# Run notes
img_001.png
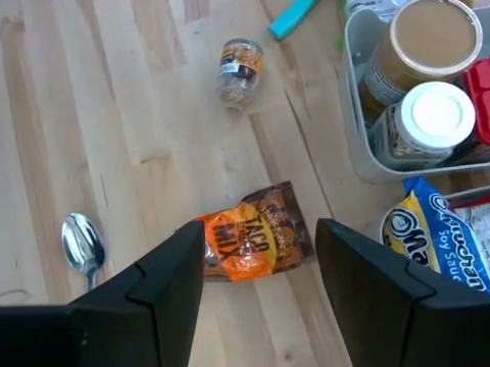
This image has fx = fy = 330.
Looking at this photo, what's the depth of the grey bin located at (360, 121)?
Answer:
24.6cm
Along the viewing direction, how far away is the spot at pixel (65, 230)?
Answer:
31.3cm
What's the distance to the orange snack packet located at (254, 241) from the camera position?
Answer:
30.6cm
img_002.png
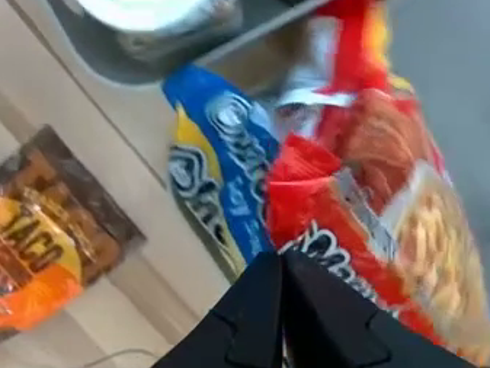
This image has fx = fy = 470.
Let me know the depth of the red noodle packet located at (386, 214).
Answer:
10.8cm
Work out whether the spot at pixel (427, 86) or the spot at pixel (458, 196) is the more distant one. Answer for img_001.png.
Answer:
the spot at pixel (458, 196)
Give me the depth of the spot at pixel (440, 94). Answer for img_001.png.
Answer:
21.1cm
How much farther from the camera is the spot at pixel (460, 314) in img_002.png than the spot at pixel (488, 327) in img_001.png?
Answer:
7.5cm
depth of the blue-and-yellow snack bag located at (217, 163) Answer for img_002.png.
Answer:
13.9cm
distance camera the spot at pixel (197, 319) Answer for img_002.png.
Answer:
25.7cm
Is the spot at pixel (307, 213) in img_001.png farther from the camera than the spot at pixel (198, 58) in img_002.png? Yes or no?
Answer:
yes
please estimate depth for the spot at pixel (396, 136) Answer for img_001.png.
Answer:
22.9cm
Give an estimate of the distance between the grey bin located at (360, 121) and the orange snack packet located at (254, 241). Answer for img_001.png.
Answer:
13.9cm
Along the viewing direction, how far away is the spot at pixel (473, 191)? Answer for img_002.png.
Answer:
23.9cm
